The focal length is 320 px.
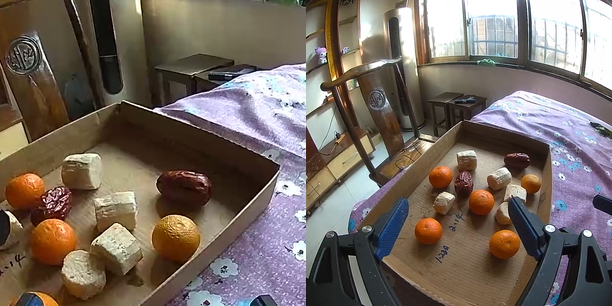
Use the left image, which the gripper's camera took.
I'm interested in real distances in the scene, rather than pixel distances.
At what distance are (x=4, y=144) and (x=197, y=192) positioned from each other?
1.592 m

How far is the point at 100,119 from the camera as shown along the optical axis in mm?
359

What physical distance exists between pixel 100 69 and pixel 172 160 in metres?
1.766

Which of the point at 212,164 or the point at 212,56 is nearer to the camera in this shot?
the point at 212,164

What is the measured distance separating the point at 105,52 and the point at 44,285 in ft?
6.016

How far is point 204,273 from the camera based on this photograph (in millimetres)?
214

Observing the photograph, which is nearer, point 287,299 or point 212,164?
point 287,299

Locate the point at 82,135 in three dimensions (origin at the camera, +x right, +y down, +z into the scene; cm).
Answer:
(-7.9, -2.0, 34.7)

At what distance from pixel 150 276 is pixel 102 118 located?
0.675ft

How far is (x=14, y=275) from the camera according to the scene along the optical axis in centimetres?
20.8

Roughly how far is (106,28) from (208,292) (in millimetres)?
1824

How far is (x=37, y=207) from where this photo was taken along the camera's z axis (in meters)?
0.239

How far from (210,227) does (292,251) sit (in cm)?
7.0

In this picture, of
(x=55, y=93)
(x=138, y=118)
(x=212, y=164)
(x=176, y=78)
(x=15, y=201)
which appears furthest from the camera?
(x=176, y=78)

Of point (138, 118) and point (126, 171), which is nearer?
point (126, 171)

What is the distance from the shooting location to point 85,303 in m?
0.188

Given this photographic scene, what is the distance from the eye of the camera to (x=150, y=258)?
0.719ft

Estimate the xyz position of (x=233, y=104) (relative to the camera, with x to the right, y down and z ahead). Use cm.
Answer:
(11.4, -7.3, 44.2)

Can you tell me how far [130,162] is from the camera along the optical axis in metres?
0.324

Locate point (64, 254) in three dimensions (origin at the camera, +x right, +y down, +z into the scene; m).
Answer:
(-0.063, 0.070, 0.207)

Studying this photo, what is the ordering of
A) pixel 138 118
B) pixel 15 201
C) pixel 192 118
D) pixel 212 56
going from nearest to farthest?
pixel 15 201 < pixel 138 118 < pixel 192 118 < pixel 212 56

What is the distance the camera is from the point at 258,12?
1.412m

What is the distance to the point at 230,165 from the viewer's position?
0.281 meters
